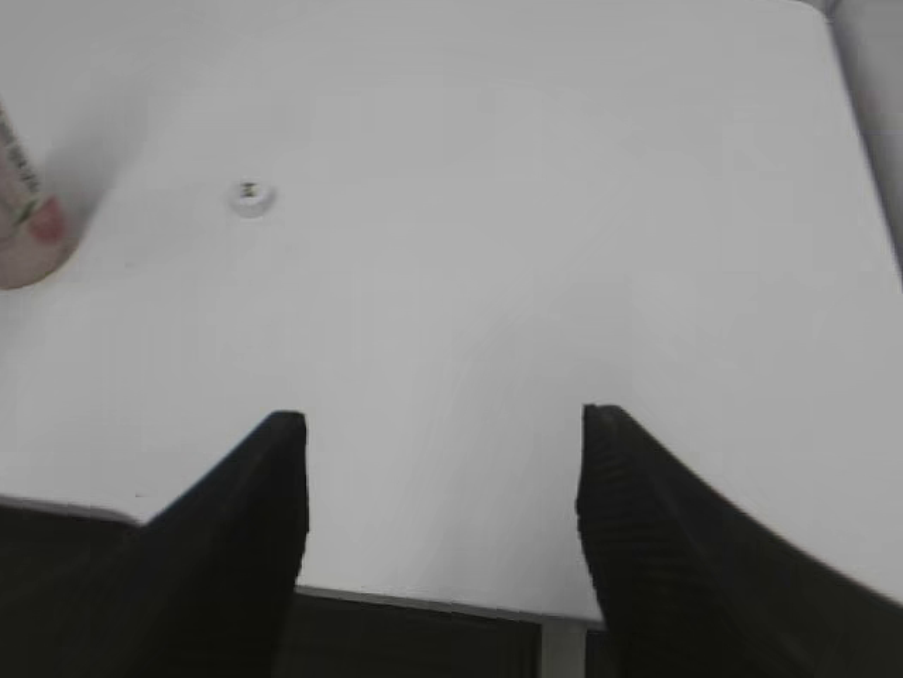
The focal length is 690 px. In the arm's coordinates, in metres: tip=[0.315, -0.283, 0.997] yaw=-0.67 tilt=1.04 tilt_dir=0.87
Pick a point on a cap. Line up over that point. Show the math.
Cap: pixel (253, 197)
Going straight down, the gripper lands at: (409, 675)
Error right in the picture ≈ -0.115 m
Error up in the picture ≈ 0.298 m
Picture right, in the arm's axes = (cos(yaw), sin(yaw)) = (cos(-0.67), sin(-0.67)) = (0.784, -0.621)
Picture up, in the arm's axes = (-sin(yaw), cos(yaw)) = (0.621, 0.784)
Move = error right · picture right + error up · picture up = -0.115 · (0.784, -0.621) + 0.298 · (0.621, 0.784) = (0.095, 0.305) m
Goal = tip + move = (0.315, -0.283) + (0.095, 0.305) = (0.410, 0.022) m
Length of the move = √(0.095² + 0.305²) = 0.319 m
Already lined up (within 0.02 m)? 0.319 ≥ 0.02, so no
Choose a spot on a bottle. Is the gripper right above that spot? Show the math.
Bottle: pixel (27, 226)
Going straight down, the gripper lands at: (409, 675)
Error right in the picture ≈ -0.227 m
Error up in the picture ≈ 0.231 m
Picture right, in the arm's axes = (cos(yaw), sin(yaw)) = (cos(-0.67), sin(-0.67)) = (0.784, -0.621)
Picture up, in the arm's axes = (-sin(yaw), cos(yaw)) = (0.621, 0.784)
Move = error right · picture right + error up · picture up = -0.227 · (0.784, -0.621) + 0.231 · (0.621, 0.784) = (-0.035, 0.322) m
Goal = tip + move = (0.315, -0.283) + (-0.035, 0.322) = (0.280, 0.039) m
Length of the move = √((-0.035)² + 0.322²) = 0.324 m
Lined up (within 0.02 m)? 0.324 ≥ 0.02, so no
